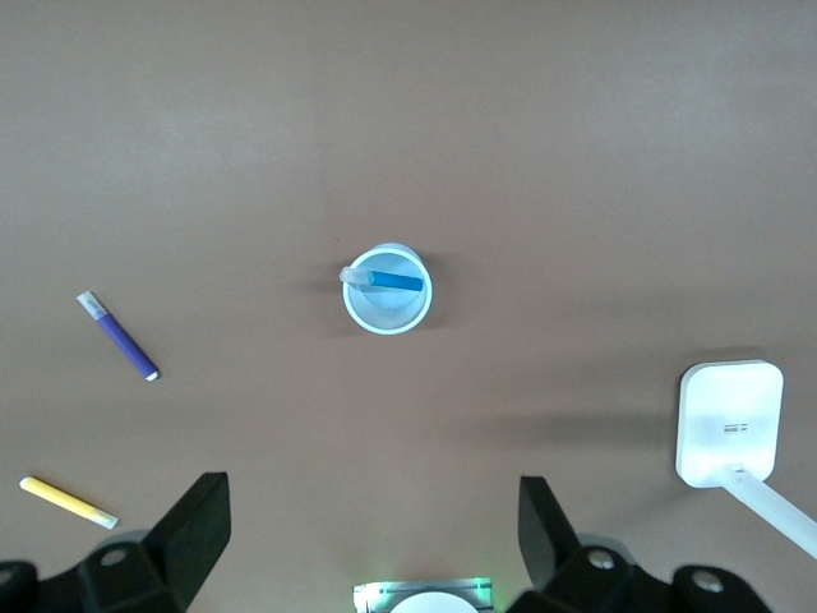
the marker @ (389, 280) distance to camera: 54.0cm
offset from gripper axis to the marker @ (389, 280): left 0.9cm / up 4.6cm
